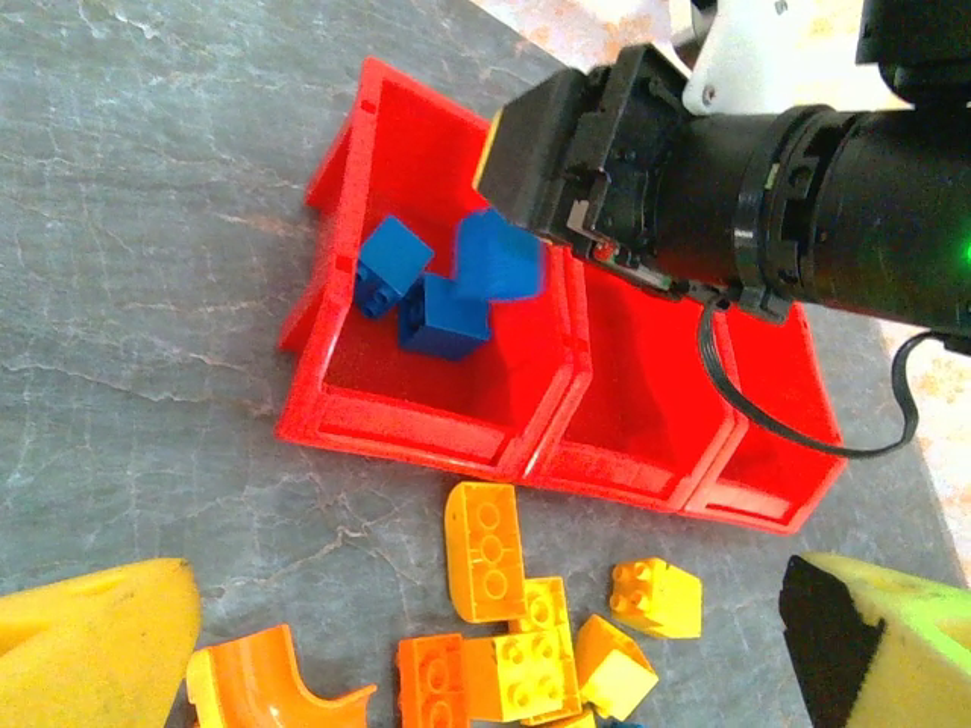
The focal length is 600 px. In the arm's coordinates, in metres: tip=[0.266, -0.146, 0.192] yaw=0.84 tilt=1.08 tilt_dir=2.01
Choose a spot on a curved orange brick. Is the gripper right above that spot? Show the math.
Curved orange brick: pixel (245, 681)
Spot straight below the gripper: (223, 640)
Error right in the picture ≈ 0.010 m
Error up in the picture ≈ -0.013 m
Picture right, in the arm's axes = (cos(yaw), sin(yaw)) = (cos(0.84), sin(0.84)) = (0.667, 0.745)
Picture up, in the arm's axes = (-sin(yaw), cos(yaw)) = (-0.745, 0.667)
Move = error right × picture right + error up × picture up = 0.010 × (0.667, 0.745) + (-0.013) × (-0.745, 0.667) = (0.016, -0.001) m
Target = tip + move = (0.266, -0.146) + (0.016, -0.001) = (0.282, -0.147) m
Distance to move = √(0.016² + (-0.001)²) = 0.016 m
Lined up (within 0.02 m)? 0.016 < 0.02, so yes
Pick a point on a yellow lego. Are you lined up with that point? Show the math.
Yellow lego: pixel (656, 599)
Spot straight below the gripper: (223, 640)
Error right in the picture ≈ 0.215 m
Error up in the picture ≈ 0.026 m
Picture right, in the arm's axes = (cos(yaw), sin(yaw)) = (cos(0.84), sin(0.84)) = (0.667, 0.745)
Picture up, in the arm's axes = (-sin(yaw), cos(yaw)) = (-0.745, 0.667)
Move = error right × picture right + error up × picture up = 0.215 × (0.667, 0.745) + 0.026 × (-0.745, 0.667) = (0.124, 0.178) m
Target = tip + move = (0.266, -0.146) + (0.124, 0.178) = (0.390, 0.032) m
Distance to move = √(0.124² + 0.178²) = 0.217 m
Lined up (within 0.02 m)? 0.217 ≥ 0.02, so no
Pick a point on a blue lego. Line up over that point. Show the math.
Blue lego: pixel (392, 258)
Spot straight below the gripper: (223, 640)
Error right in the picture ≈ 0.044 m
Error up in the picture ≈ 0.178 m
Picture right, in the arm's axes = (cos(yaw), sin(yaw)) = (cos(0.84), sin(0.84)) = (0.667, 0.745)
Picture up, in the arm's axes = (-sin(yaw), cos(yaw)) = (-0.745, 0.667)
Move = error right × picture right + error up × picture up = 0.044 × (0.667, 0.745) + 0.178 × (-0.745, 0.667) = (-0.103, 0.152) m
Target = tip + move = (0.266, -0.146) + (-0.103, 0.152) = (0.163, 0.006) m
Distance to move = √((-0.103)² + 0.152²) = 0.184 m
Lined up before moving (within 0.02 m)? 0.184 ≥ 0.02, so no
